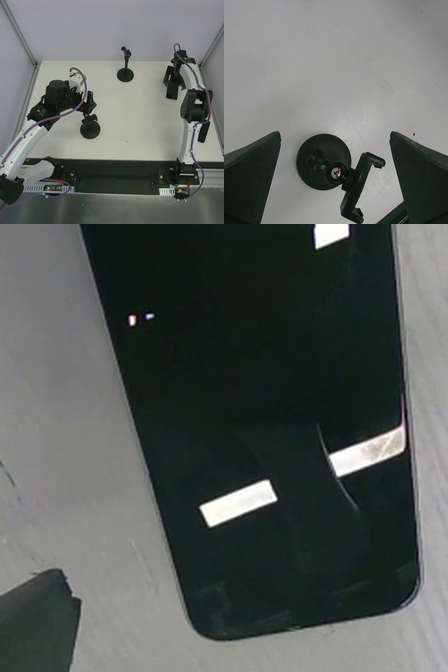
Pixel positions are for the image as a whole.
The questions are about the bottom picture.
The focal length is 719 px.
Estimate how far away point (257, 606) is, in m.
0.213
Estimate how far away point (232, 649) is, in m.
0.224
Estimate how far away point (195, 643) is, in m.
0.222
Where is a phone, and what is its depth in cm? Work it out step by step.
Pixel: (241, 344)
Edges: (123, 379), (400, 331)
Size in the image = sqrt((400 - 123)**2 + (379 - 331)**2) = 281 px
Actual size ~ 7.0 cm
Depth = focal length * actual size / size in the image = 719 * 7.0 / 281 = 17.9 cm
